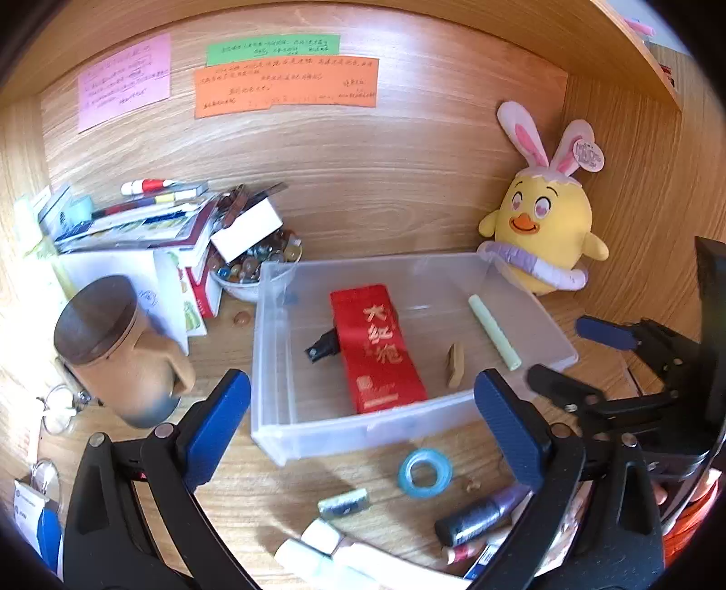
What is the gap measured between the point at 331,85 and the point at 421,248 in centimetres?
27.1

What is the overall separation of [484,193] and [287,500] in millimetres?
453

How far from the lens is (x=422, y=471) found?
0.606 ft

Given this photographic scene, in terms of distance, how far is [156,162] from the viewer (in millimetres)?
237

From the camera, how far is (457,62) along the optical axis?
0.242 metres

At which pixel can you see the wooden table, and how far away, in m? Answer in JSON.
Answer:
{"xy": [281, 480], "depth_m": 0.171}

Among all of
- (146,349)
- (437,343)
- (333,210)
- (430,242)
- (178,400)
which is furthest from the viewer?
(430,242)

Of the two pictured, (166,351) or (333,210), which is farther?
(333,210)

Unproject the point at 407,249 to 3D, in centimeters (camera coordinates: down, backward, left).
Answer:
(-6.6, -41.6, -6.7)

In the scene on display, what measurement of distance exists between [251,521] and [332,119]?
39.2cm

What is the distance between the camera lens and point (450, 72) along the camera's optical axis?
252 millimetres

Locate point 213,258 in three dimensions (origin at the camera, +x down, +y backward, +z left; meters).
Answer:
(-0.039, -0.270, 0.162)

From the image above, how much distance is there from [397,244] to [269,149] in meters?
0.225

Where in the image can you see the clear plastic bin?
(363, 436)

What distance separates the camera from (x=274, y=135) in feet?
0.880

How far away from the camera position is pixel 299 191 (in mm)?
321

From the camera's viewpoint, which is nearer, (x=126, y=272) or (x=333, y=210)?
(x=126, y=272)

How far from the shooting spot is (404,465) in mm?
175

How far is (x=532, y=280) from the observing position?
12.23 inches
